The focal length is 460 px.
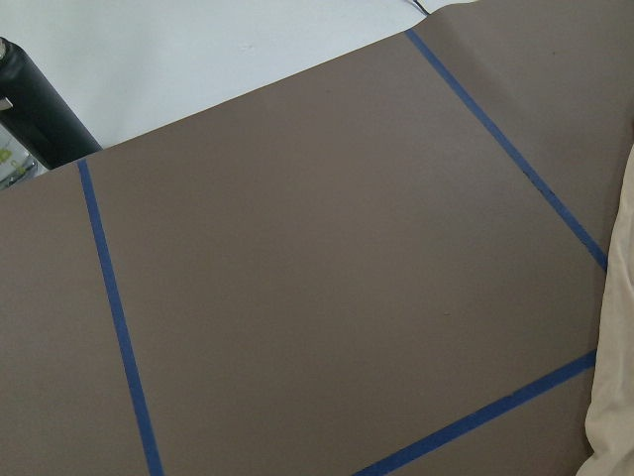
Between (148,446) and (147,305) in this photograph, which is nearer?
(148,446)

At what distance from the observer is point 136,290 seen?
1.398ft

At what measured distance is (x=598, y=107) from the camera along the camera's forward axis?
0.471 metres

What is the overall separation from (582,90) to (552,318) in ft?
0.853

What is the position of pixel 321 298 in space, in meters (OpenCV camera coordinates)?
(0.003, 0.051, 0.405)

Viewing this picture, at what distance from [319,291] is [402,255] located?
3.23 inches

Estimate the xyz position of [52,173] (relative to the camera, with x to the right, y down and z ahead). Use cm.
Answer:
(-28.6, -7.3, 49.8)

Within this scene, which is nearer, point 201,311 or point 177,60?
point 201,311

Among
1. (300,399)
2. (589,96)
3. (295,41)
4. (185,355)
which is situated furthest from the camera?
(295,41)

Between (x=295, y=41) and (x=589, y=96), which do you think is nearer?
(x=589, y=96)

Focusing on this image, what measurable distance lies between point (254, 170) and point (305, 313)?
165mm

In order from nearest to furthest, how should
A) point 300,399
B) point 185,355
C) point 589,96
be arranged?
1. point 300,399
2. point 185,355
3. point 589,96

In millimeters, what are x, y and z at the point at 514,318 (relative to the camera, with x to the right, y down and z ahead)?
(163, 65, 382)

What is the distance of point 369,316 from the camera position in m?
0.394

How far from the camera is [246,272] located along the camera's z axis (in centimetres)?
42.4

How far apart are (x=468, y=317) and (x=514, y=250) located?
0.255 ft

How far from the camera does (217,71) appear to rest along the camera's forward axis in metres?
0.693

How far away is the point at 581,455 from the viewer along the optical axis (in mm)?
332

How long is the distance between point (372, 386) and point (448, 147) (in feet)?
0.815

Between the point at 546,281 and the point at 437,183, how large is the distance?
0.131 meters

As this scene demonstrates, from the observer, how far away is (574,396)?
35.0 cm

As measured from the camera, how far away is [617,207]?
419mm

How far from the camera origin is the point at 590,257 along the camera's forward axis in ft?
1.312
